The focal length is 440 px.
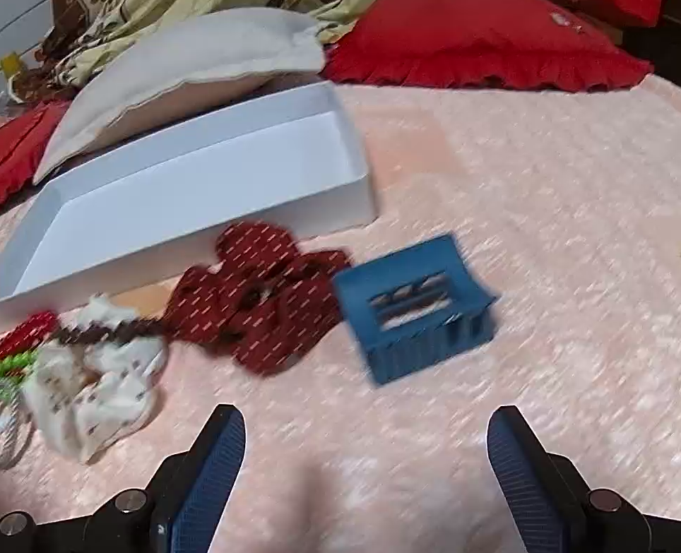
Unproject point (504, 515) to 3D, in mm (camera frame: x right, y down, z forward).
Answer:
(60, 87, 135)

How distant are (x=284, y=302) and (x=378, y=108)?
0.286 meters

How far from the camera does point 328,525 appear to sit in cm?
14.7

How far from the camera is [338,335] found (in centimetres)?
21.6

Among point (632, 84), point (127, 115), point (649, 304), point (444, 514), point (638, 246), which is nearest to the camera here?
point (444, 514)

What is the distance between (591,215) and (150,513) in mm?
275

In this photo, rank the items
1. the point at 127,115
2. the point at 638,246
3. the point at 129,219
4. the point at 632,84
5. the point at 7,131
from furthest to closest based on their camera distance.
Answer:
the point at 7,131 → the point at 127,115 → the point at 632,84 → the point at 129,219 → the point at 638,246

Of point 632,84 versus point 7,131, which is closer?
point 632,84

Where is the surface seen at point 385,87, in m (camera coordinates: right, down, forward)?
(0.049, -0.213, 0.458)

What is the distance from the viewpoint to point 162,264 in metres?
0.271

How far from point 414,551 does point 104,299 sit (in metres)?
0.203

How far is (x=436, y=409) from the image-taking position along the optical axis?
17.5cm

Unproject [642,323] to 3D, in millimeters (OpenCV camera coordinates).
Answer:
(150, 22, 179)

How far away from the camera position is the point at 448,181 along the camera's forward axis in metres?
0.295

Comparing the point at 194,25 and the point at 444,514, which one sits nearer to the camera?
the point at 444,514

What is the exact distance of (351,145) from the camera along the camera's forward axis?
0.330 m

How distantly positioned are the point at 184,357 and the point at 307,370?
74 mm

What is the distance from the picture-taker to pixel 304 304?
206 millimetres

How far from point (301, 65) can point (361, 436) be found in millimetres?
386

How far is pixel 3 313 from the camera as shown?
27.1 cm

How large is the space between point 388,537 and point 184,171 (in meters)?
0.366

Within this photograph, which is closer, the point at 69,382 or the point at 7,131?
the point at 69,382

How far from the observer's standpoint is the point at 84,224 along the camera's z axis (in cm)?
37.6
